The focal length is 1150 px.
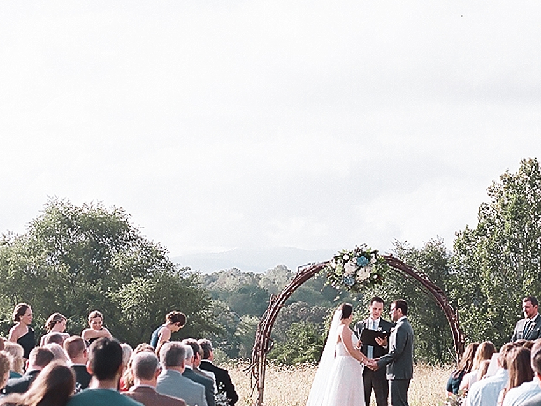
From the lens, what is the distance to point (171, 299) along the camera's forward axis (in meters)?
62.6

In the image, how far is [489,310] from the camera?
44.7 meters

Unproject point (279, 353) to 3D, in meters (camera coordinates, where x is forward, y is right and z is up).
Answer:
(54.44, 0.45, -7.11)

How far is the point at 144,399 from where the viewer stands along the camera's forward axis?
866cm

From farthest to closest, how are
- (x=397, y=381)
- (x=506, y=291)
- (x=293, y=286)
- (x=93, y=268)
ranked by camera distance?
(x=93, y=268)
(x=506, y=291)
(x=293, y=286)
(x=397, y=381)

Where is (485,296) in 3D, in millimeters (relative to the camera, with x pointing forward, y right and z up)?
(45201, 8578, -3751)

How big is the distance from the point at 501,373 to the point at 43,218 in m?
60.2

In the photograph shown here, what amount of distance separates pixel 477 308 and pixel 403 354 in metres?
28.8

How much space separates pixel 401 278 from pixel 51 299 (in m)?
19.7

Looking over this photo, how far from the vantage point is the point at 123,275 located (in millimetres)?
66226

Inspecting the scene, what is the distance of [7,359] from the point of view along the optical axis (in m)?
8.46

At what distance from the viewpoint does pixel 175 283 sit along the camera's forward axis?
6318 centimetres

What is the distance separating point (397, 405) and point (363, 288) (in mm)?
4433

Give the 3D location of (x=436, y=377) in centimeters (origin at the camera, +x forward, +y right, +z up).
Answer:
(2323, 339, -356)

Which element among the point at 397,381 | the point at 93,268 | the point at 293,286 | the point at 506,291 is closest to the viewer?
the point at 397,381

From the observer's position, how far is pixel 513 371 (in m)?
8.57

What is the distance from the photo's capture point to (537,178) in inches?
1829

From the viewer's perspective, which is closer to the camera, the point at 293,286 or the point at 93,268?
the point at 293,286

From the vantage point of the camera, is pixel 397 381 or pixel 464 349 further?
pixel 464 349

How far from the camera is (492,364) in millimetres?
10996

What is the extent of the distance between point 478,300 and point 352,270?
28.7 metres

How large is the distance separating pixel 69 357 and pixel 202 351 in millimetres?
3662
